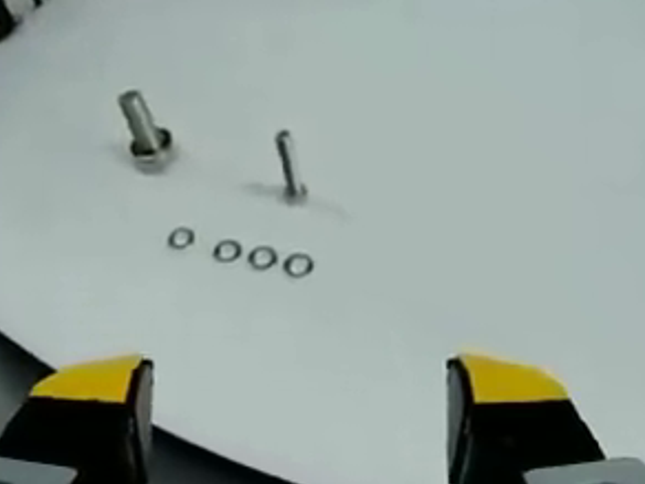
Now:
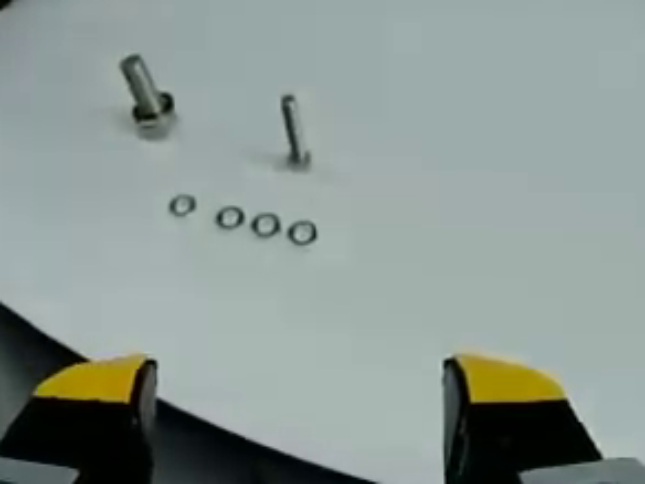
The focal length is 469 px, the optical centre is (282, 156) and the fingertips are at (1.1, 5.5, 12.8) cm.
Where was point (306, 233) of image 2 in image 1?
[302, 265]
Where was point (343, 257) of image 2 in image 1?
[338, 287]
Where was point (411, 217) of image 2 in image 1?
[406, 247]
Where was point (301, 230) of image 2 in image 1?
[297, 263]
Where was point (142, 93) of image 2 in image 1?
[140, 129]
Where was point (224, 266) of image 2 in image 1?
[222, 297]
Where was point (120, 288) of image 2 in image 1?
[120, 319]
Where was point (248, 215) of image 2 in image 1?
[245, 248]
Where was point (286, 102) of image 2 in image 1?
[281, 137]
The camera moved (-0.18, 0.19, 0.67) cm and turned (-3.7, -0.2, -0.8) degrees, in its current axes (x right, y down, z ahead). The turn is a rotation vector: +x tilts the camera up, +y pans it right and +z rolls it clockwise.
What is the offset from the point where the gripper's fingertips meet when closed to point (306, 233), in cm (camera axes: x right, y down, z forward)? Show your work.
Match in image 1: (302, 265)
Lens distortion: small
Corrected for the turn = (302, 265) rotated by (3.7, 0.2, 0.8) degrees = (302, 234)
Parallax in x = 302 − 306 = -4 px, too small to triangulate
Depth ≈ 28.7 cm
Right of the camera = (x − centre x) × depth ÷ focal length = (306 − 282) × 28.7 ÷ 469 = 1.5 cm
Down from the camera = (y − centre y) × depth ÷ focal length = (233 − 156) × 28.7 ÷ 469 = 4.7 cm
Offset = (right, down, depth) − fingertips = (1.5, 4.7, 28.7) − (1.1, 5.5, 12.8) = (0.4, -0.8, 15.9) cm
If I closed now, would that point be between the fingertips? no
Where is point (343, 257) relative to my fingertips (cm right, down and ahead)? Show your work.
Match in image 1: (338, 287)
Lens distortion: small
Corrected for the turn = (338, 287) rotated by (3.7, 0.2, 0.8) degrees = (337, 256)
Parallax in x = 337 − 343 = -6 px, too small to triangulate
Depth ≈ 27.3 cm
Right of the camera = (x − centre x) × depth ÷ focal length = (343 − 282) × 27.3 ÷ 469 = 3.6 cm
Down from the camera = (y − centre y) × depth ÷ focal length = (257 − 156) × 27.3 ÷ 469 = 5.9 cm
Offset = (right, down, depth) − fingertips = (3.6, 5.9, 27.3) − (1.1, 5.5, 12.8) = (2.5, 0.4, 14.5) cm
If I closed now, would that point be between the fingertips? no
